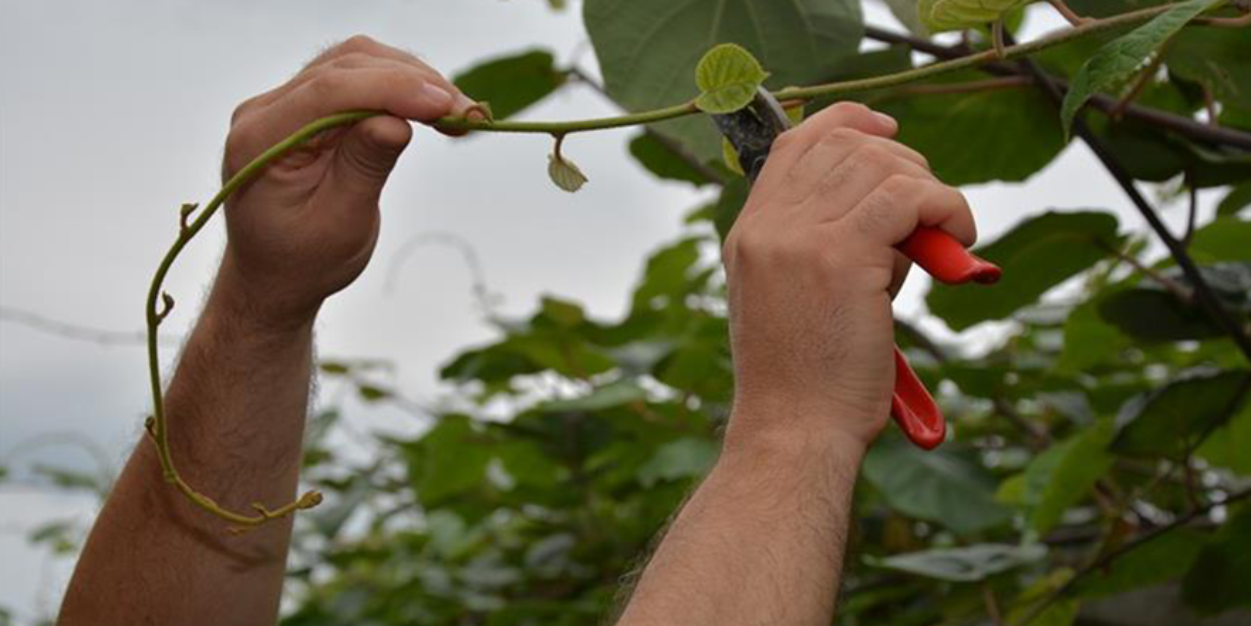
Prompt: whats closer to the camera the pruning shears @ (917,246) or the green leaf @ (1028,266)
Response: the pruning shears

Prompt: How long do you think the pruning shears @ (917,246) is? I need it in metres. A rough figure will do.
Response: 0.18 m

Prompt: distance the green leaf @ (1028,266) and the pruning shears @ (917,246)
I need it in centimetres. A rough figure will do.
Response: 59 cm

